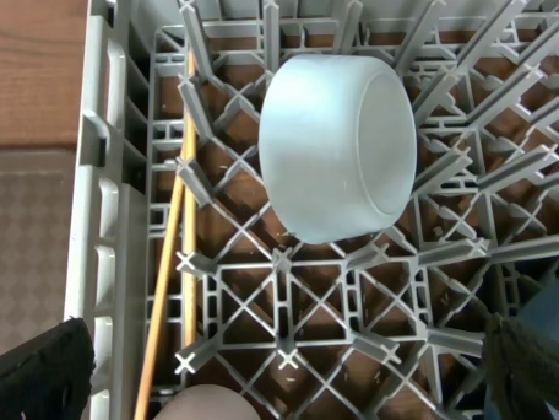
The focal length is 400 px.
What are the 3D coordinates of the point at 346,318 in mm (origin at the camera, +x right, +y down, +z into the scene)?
(47, 76, 279)

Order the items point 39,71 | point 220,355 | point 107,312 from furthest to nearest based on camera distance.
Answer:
1. point 39,71
2. point 220,355
3. point 107,312

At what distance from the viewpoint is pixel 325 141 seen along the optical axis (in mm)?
197

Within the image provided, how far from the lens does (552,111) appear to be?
293mm

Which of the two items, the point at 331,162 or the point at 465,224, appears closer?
the point at 331,162

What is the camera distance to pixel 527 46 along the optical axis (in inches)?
12.54

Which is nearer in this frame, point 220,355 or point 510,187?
point 220,355

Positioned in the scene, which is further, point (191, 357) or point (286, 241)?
point (286, 241)

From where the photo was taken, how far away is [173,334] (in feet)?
0.909

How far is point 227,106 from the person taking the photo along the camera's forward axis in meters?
0.306

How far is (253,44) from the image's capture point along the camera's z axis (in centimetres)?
32.7

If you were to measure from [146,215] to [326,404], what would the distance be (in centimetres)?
18.3

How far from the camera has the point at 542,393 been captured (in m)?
0.069

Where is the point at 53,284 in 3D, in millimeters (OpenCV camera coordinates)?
(-169, 56, 296)

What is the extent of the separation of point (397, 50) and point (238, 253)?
0.657 feet

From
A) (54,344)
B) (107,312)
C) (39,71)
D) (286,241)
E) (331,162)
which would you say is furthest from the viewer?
(39,71)

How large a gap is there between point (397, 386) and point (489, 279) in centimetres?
10.2

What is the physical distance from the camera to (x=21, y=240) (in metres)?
0.303

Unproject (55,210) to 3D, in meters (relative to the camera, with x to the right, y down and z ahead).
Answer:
(-0.174, 0.001, 0.308)

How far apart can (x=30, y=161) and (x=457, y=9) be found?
36.3cm

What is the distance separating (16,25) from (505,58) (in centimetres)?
42.1

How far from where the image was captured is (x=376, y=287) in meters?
0.283

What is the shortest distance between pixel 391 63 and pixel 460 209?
13.2 cm
